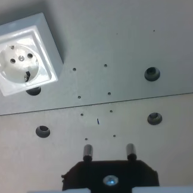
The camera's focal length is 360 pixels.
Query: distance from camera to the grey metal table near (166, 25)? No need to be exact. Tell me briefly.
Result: About 0.39 metres from the camera.
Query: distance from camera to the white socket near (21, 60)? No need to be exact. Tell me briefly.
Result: About 0.38 metres from the camera.
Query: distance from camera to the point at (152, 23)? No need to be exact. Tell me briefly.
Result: About 0.39 metres from the camera.
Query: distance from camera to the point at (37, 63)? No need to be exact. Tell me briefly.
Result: About 0.36 metres from the camera.
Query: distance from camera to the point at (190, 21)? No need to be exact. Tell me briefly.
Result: About 0.39 metres from the camera.
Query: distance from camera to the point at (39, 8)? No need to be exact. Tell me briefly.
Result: About 0.38 metres from the camera.
